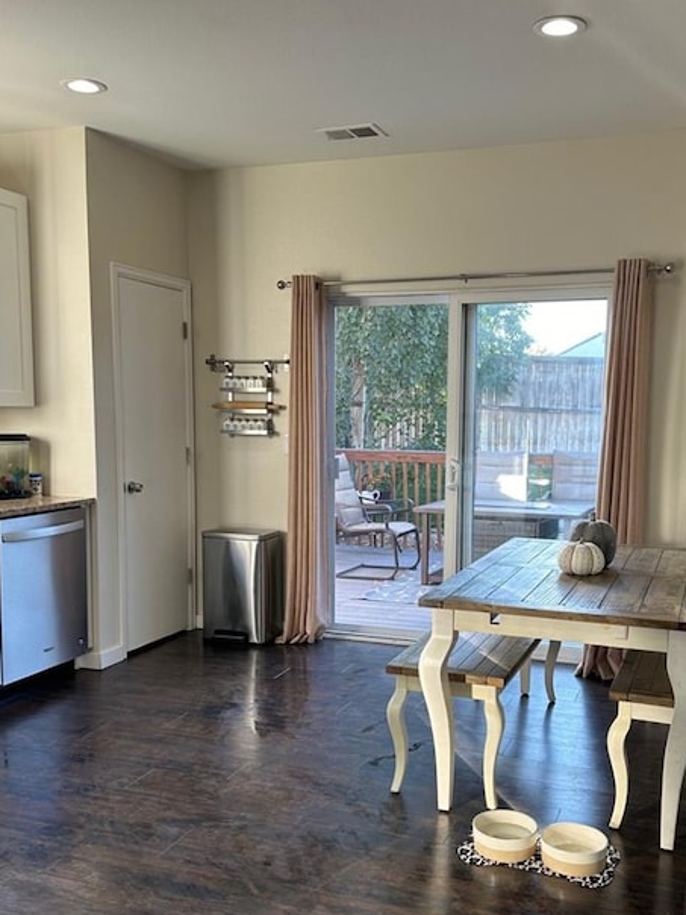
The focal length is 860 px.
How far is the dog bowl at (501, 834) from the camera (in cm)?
269.7
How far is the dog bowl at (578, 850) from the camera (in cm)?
261.1
